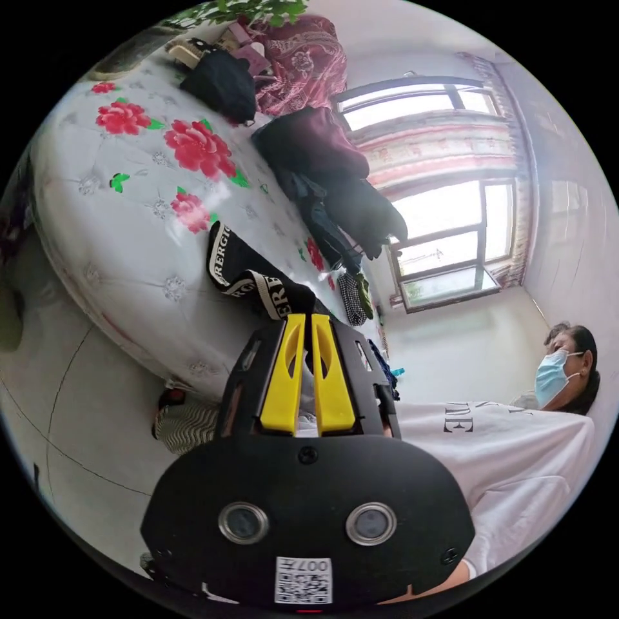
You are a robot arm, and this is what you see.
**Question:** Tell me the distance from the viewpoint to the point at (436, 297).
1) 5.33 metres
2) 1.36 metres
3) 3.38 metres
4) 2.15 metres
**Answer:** 4) 2.15 metres

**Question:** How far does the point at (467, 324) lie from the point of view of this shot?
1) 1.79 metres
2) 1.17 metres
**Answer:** 1) 1.79 metres

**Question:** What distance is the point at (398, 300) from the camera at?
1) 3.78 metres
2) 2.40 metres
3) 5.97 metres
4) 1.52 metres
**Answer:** 2) 2.40 metres

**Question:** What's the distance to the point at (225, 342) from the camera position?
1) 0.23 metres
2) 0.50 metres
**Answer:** 1) 0.23 metres

